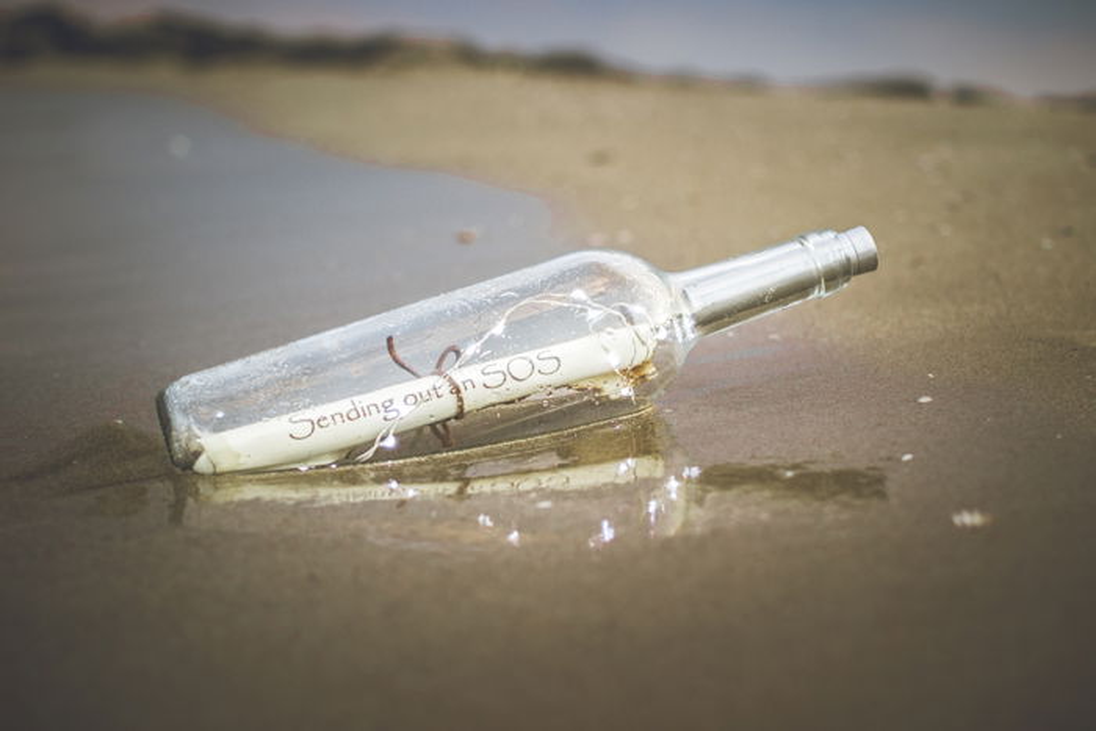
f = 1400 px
Straight-line distance, the bottle neck at x=775, y=277 to the glass bottle at x=490, y=359: 119 millimetres.
Straight-line distance, the knot in string at x=440, y=373 to the rolled paper message at x=423, y=403: 15 millimetres.
The scene depth at the glass bottle is 555 millimetres.
Taking its longest dimension, the knot in string measures about 50 millimetres.
The overall length of the bottle neck works out to 79 millimetres.
Between the glass bottle and the rolled paper message, the bigger item is the glass bottle.
